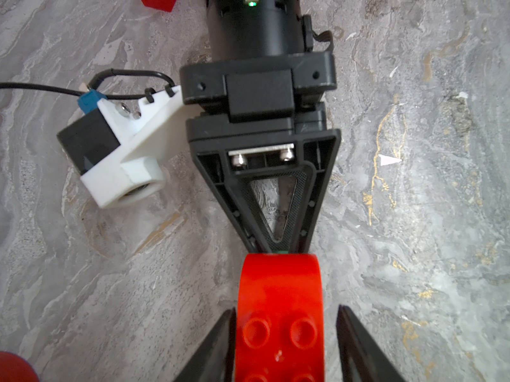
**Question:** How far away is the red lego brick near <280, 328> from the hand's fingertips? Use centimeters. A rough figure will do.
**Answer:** 2 centimeters.

